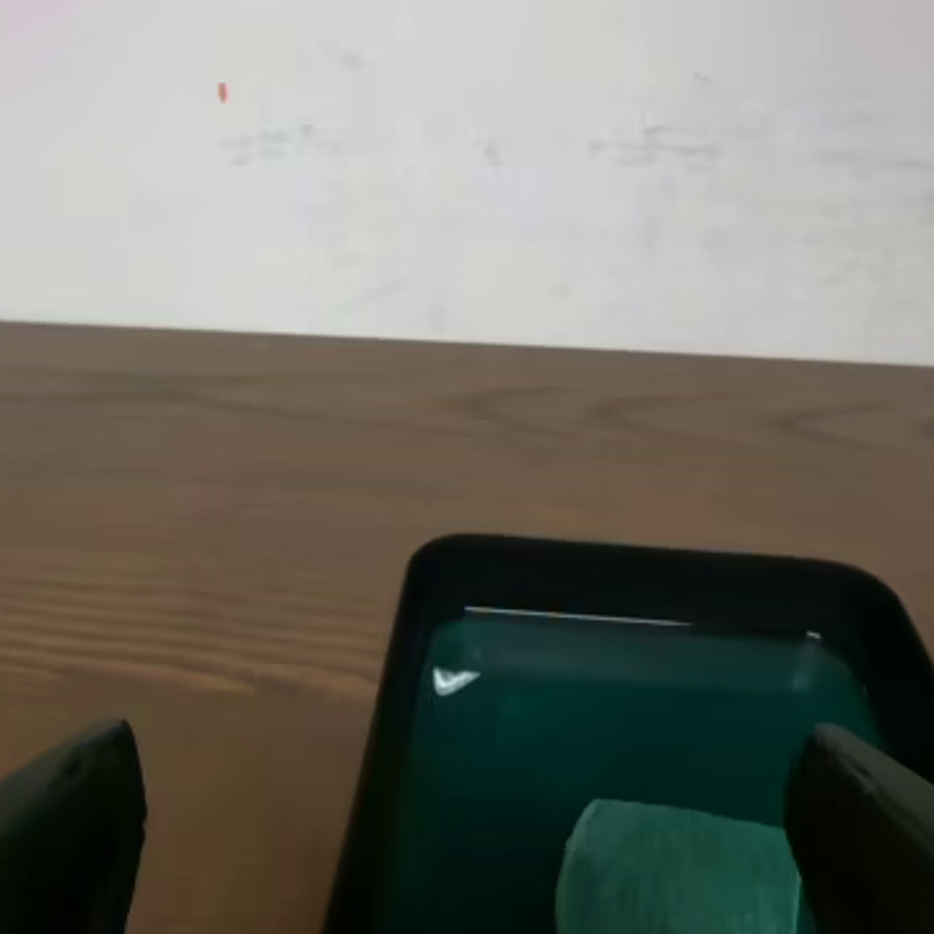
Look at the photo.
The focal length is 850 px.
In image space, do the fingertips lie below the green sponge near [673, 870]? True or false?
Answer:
false
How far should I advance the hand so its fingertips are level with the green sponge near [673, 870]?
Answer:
0.084 m
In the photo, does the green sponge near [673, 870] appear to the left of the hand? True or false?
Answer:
false
